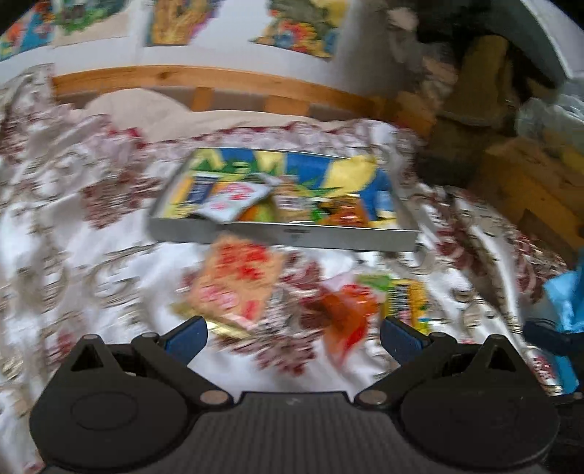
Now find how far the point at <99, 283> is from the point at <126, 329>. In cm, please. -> 6.8 cm
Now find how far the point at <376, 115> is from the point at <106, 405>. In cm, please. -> 83.8 cm
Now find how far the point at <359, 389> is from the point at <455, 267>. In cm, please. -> 26.8 cm
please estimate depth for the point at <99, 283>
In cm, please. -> 21.1 cm
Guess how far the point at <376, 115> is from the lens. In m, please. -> 0.698 m
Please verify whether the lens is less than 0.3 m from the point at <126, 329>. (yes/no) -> yes
